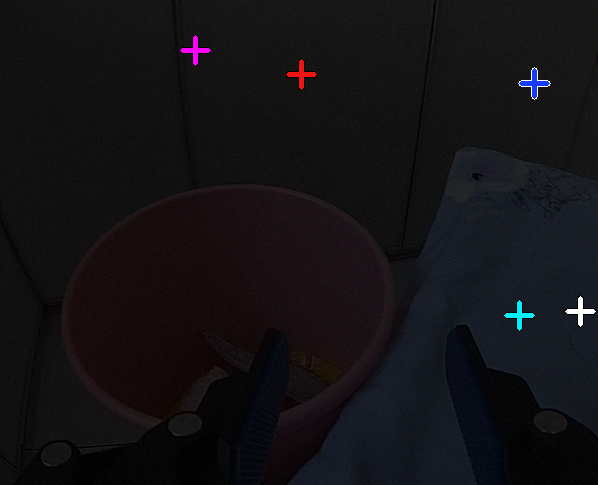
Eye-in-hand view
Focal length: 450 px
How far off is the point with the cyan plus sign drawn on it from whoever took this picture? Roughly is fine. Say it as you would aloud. Eleven inches
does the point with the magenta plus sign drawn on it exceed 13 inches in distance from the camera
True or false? True
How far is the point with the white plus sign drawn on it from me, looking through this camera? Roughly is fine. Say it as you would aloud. Eleven inches
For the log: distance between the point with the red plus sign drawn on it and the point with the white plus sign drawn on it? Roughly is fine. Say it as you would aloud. Twenty-one inches
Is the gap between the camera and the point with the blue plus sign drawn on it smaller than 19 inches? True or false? False
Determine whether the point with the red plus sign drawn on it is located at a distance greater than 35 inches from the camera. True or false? False
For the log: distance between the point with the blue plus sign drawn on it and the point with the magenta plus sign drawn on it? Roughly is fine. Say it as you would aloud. Twenty-four inches
